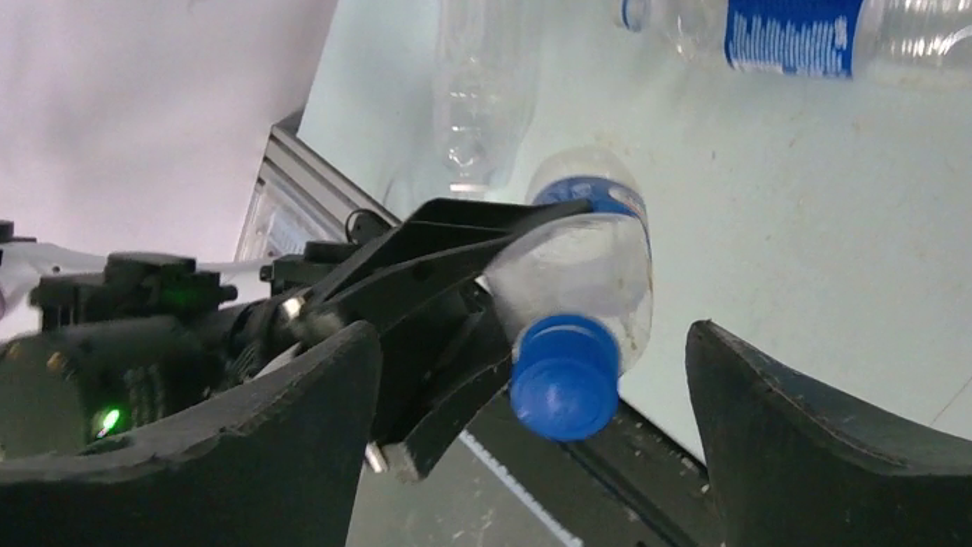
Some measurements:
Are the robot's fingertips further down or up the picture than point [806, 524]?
Up
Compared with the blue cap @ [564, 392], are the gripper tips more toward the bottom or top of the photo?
Top
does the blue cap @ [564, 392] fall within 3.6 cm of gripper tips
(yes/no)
Yes
